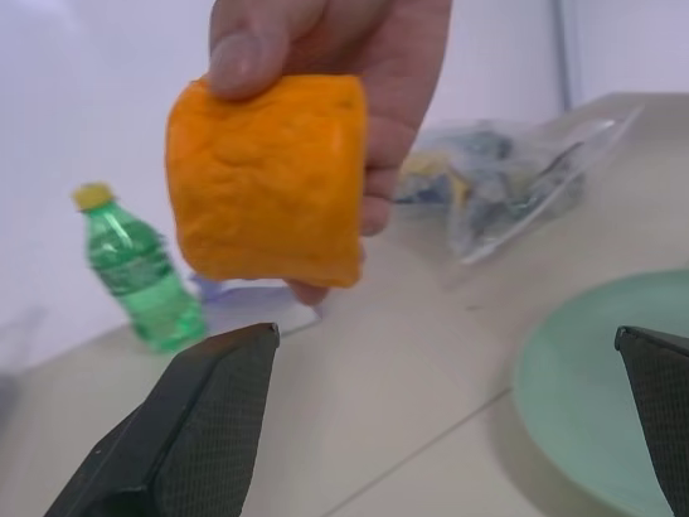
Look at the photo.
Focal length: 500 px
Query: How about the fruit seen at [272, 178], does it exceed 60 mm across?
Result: No.
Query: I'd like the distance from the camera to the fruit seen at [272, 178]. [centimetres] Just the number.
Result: 11.8
